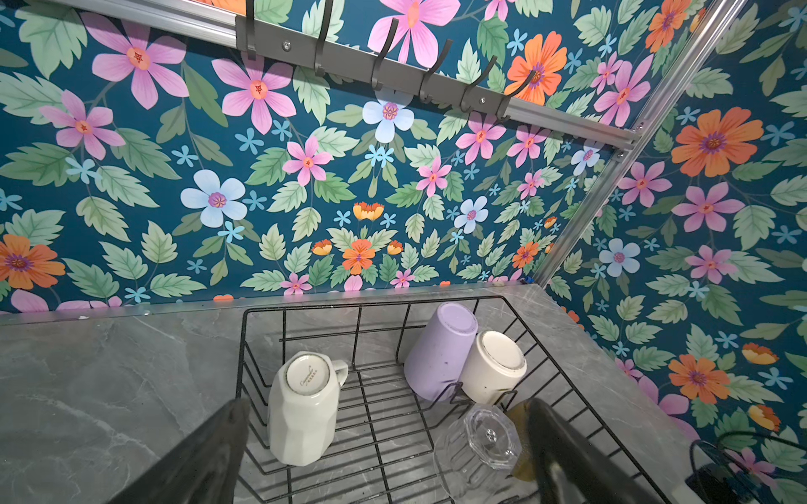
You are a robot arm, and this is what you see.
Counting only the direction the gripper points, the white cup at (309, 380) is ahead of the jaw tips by 0.153 meters.
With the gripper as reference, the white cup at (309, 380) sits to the left.
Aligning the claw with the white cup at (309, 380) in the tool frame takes 0.080 meters left and 0.159 meters down.
